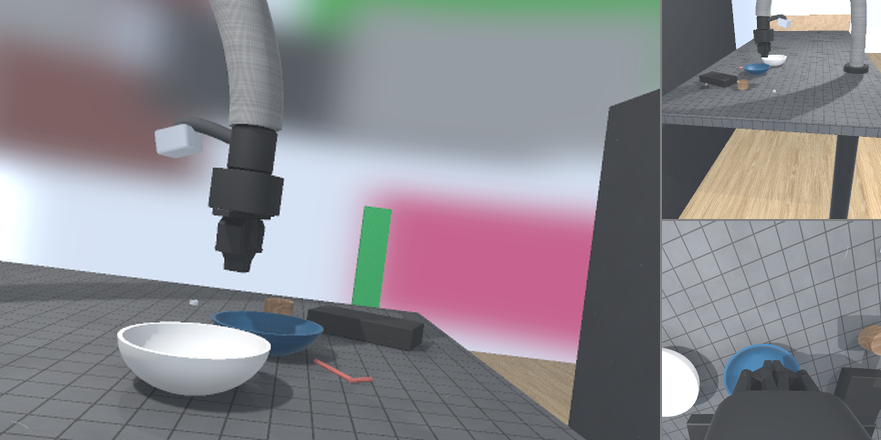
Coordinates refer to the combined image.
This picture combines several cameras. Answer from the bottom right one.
Is the cylinder at x=879, y=339 more in the foreground than the surface at x=837, y=370? (Y/N)

Y.

Now find how far the box at x=863, y=390 is from the cylinder at x=879, y=339.

Around 7.7 cm.

the surface at x=877, y=305 vs the surface at x=821, y=250, which is further away

The surface at x=877, y=305.

Depth estimate for the box at x=863, y=390, please.

Around 19.3 cm.

Tell me how far it is between the surface at x=837, y=370 and the surface at x=692, y=259.

Around 25.4 cm.

Say which is more distant from the camera: the surface at x=880, y=334 or the surface at x=692, y=259.

The surface at x=880, y=334.

At what distance from the camera does the surface at x=782, y=278 appear?

Around 16.1 cm.

What's the spatial distance between the surface at x=782, y=278 and the surface at x=880, y=334?

Around 14.1 cm.

